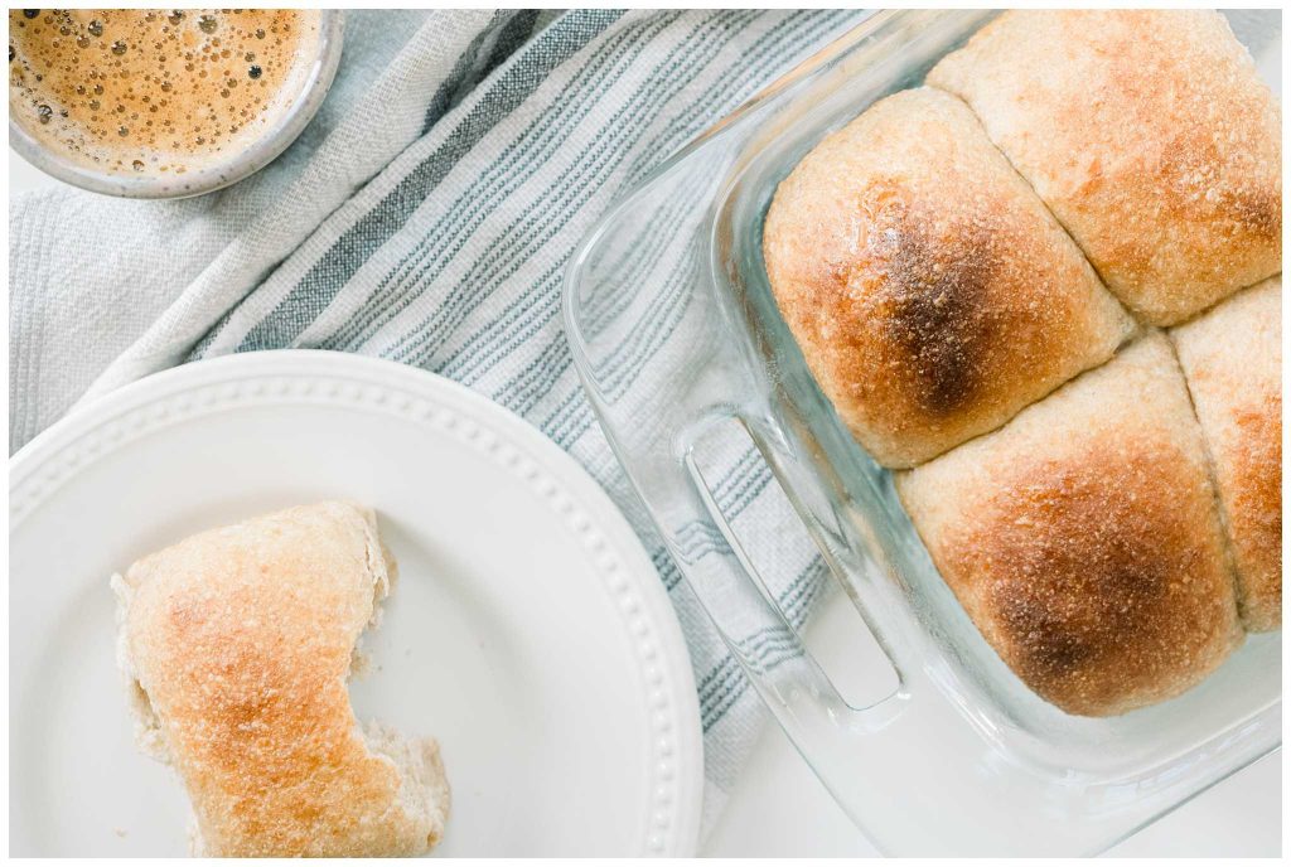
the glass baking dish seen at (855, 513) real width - 21.8 cm
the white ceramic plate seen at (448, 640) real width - 20.2 cm
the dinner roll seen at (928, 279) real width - 8.4 cm
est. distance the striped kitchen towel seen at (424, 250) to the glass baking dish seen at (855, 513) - 14.7 cm
